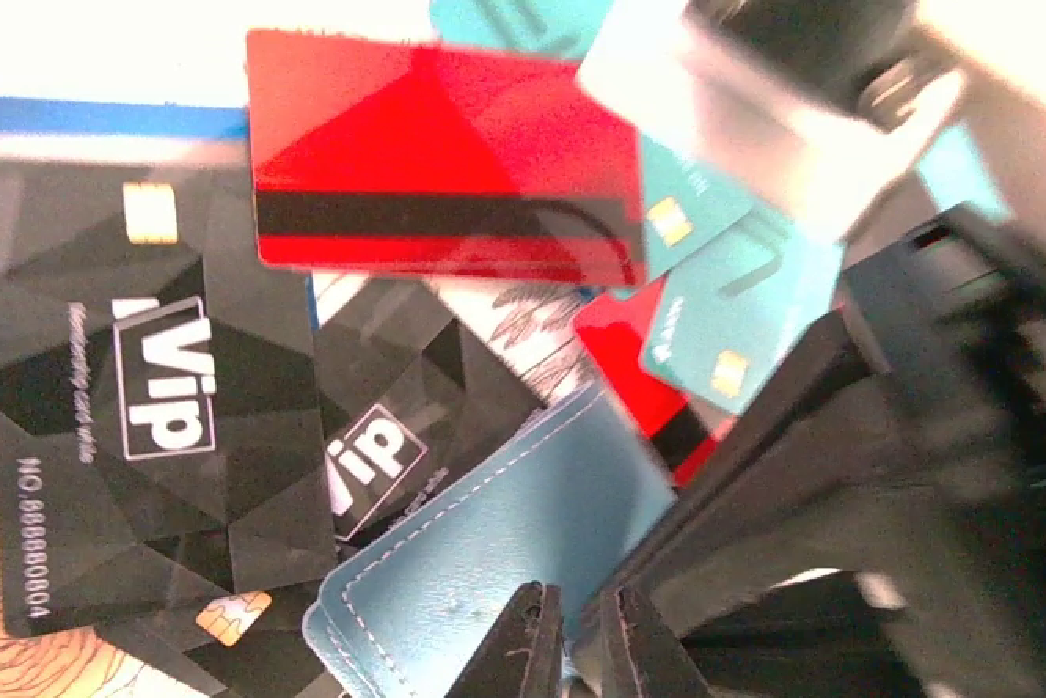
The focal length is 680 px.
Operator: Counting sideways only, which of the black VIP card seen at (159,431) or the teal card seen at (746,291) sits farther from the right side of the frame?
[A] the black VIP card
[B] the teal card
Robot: A
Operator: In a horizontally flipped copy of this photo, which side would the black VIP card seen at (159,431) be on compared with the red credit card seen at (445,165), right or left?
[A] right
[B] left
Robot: A
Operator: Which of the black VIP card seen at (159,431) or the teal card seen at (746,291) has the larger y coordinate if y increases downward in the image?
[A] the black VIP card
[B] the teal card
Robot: A
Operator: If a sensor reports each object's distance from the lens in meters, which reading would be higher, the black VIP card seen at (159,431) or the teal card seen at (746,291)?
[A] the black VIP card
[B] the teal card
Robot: B
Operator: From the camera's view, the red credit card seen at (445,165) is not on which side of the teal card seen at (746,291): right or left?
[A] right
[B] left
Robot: A
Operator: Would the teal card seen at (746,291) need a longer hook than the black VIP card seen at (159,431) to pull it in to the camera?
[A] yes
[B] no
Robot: A
